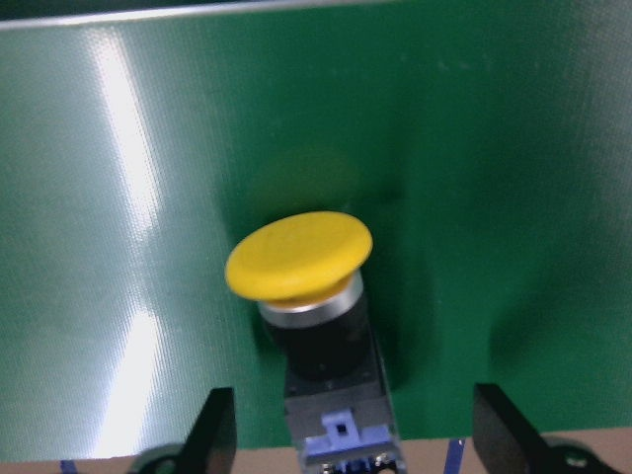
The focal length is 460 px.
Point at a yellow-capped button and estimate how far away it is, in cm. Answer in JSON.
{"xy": [299, 259], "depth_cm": 11.4}
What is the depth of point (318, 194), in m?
0.13
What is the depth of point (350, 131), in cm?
12.2
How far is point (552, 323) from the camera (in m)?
0.15
